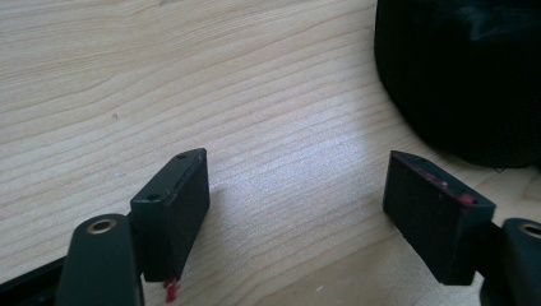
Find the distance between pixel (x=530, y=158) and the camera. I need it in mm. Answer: 147 millimetres
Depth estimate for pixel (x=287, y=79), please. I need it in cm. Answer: 16.3 centimetres
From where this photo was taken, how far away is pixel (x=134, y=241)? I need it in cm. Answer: 6.6 centimetres
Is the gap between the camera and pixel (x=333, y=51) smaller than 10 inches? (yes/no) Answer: yes
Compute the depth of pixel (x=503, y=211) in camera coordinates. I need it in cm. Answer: 14.6 centimetres
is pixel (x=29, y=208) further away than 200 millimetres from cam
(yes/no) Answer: no
